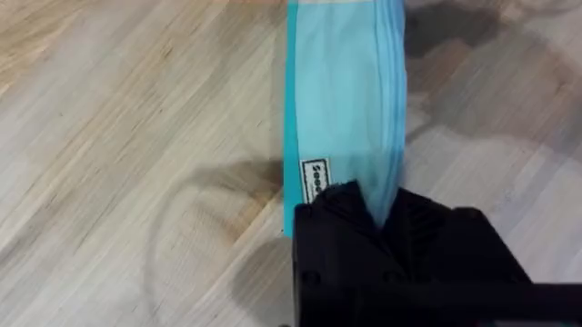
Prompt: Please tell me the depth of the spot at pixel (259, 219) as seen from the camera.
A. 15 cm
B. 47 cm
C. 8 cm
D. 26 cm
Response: D. 26 cm

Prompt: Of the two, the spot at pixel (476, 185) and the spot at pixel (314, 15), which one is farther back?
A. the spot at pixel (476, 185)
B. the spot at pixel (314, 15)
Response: A. the spot at pixel (476, 185)

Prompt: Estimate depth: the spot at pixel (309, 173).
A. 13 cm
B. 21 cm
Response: B. 21 cm

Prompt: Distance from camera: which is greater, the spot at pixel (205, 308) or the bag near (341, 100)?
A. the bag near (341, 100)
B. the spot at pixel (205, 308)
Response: B. the spot at pixel (205, 308)

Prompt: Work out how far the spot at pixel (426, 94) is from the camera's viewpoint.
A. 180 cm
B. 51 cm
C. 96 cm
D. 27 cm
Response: D. 27 cm

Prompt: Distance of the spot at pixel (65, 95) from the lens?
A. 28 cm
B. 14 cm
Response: A. 28 cm

